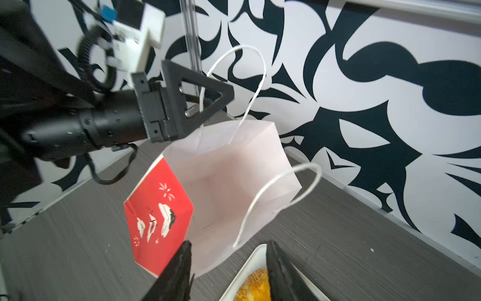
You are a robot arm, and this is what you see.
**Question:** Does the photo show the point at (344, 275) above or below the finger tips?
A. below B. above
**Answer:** A

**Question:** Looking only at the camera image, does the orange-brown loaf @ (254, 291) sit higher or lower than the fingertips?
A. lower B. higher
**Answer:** A

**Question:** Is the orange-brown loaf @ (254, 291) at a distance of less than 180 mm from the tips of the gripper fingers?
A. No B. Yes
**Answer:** A

